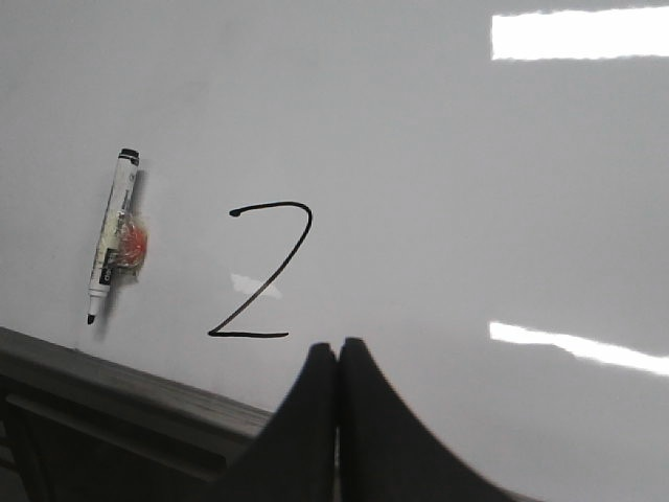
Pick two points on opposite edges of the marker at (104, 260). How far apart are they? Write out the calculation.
Physical span: about 13.8 cm
Edge pixels: (90, 323), (131, 149)
Apparent span = sqrt((131 - 90)^2 + (323 - 149)^2) = 179 px
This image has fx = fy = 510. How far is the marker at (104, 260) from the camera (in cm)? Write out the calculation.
Depth = focal length * physical span / apparent span = 510 * 13.8 / 179 = 39.3 cm
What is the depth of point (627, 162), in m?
0.302
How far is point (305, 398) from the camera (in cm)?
8.7
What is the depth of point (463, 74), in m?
0.347
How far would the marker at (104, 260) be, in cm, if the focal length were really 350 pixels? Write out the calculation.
Depth = focal length * physical span / apparent span = 350 * 13.8 / 179 = 27.0 cm
